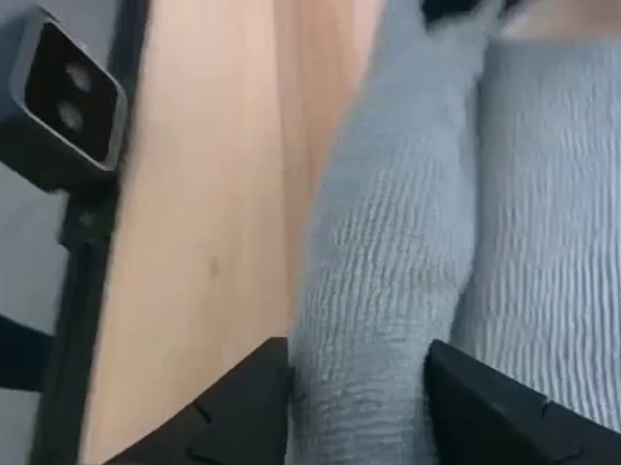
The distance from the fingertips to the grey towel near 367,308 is 1.7 centimetres.
